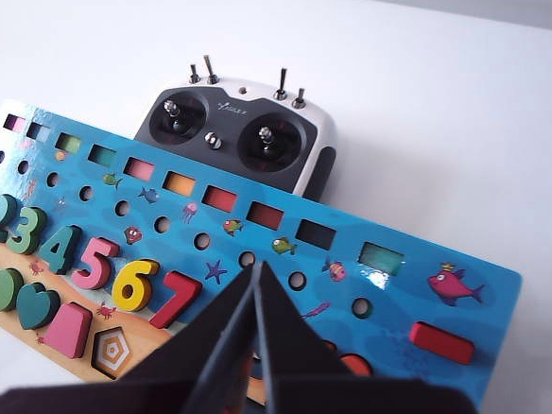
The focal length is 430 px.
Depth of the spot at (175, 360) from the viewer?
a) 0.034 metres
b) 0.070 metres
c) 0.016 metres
b) 0.070 metres
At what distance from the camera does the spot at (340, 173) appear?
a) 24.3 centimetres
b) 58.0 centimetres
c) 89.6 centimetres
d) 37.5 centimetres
d) 37.5 centimetres
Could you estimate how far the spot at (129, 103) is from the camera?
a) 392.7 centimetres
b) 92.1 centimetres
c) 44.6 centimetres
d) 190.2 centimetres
c) 44.6 centimetres
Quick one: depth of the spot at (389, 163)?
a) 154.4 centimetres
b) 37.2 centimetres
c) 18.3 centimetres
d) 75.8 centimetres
b) 37.2 centimetres
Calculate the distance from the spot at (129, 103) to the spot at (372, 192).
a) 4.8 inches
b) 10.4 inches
b) 10.4 inches
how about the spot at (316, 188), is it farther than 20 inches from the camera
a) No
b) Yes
a) No
